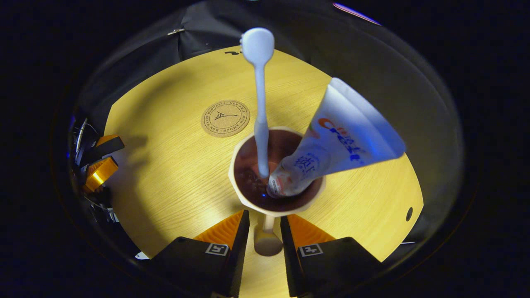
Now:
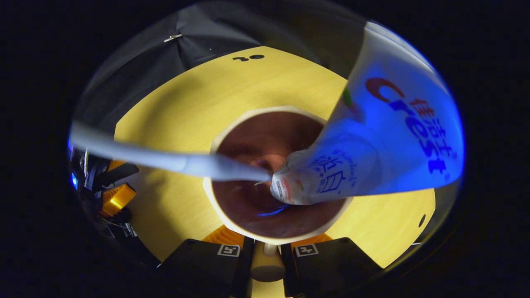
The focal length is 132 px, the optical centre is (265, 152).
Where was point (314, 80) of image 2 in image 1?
[294, 73]
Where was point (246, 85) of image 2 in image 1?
[232, 75]
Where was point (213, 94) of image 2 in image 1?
[203, 82]
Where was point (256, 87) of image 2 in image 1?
[241, 76]
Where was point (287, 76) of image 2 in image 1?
[270, 69]
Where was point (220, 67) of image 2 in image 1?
[212, 60]
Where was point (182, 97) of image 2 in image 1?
[175, 84]
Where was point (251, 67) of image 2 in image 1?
[240, 60]
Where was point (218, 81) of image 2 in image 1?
[208, 72]
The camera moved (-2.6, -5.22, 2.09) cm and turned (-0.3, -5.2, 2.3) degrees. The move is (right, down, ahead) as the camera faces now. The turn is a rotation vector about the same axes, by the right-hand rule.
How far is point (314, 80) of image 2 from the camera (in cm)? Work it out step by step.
Same point in image 1: (294, 73)
Lens distortion: too large to triangulate
Depth ≈ 27.8 cm
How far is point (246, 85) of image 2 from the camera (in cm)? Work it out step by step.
Same point in image 1: (232, 75)
Lens distortion: too large to triangulate
Depth ≈ 28.3 cm
